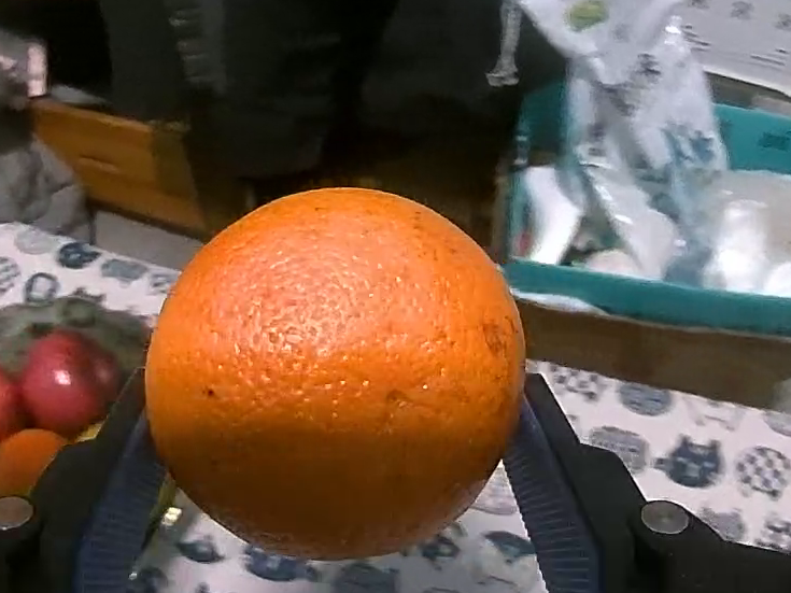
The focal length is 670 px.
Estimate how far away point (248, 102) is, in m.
0.64
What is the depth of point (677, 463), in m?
0.36
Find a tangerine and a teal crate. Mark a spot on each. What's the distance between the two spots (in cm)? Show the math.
Tangerine: at (338, 351), depth ≈ 8.7 cm
Teal crate: at (774, 142), depth ≈ 63.2 cm
Offset in the image plane ≈ 50.7 cm
Depth offset = 63.2 − 8.7 = 54.5 cm
Total distance = √(offset in the image plane² + depth offset²) = √(50.7² + 54.5²) = 74.4 cm
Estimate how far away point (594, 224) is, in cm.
58.8
